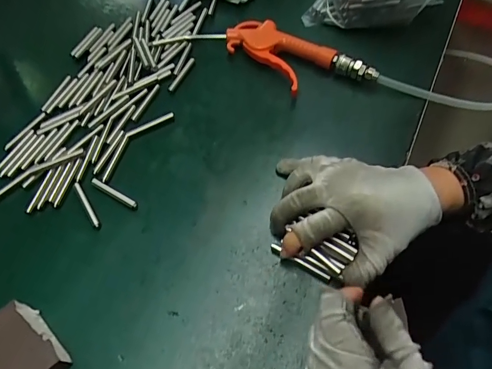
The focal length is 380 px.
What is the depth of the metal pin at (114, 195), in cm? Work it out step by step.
Edge pixels: (91, 180), (137, 207)
True size ≈ 5.4 cm
Apparent size = sqrt((137 - 91)^2 + (207 - 180)^2) = 53 px
Depth = focal length * true size / apparent size = 380 * 5.4 / 53 = 38.7 cm
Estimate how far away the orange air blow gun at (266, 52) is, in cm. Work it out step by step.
Edge pixels: (153, 43), (379, 74)
True size ≈ 27.5 cm
Apparent size = sqrt((379 - 153)^2 + (74 - 43)^2) = 228 px
Depth = focal length * true size / apparent size = 380 * 27.5 / 228 = 45.8 cm
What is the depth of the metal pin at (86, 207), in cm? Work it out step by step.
Edge pixels: (75, 182), (98, 228)
True size ≈ 5.1 cm
Apparent size = sqrt((98 - 75)^2 + (228 - 182)^2) = 51 px
Depth = focal length * true size / apparent size = 380 * 5.1 / 51 = 38.0 cm
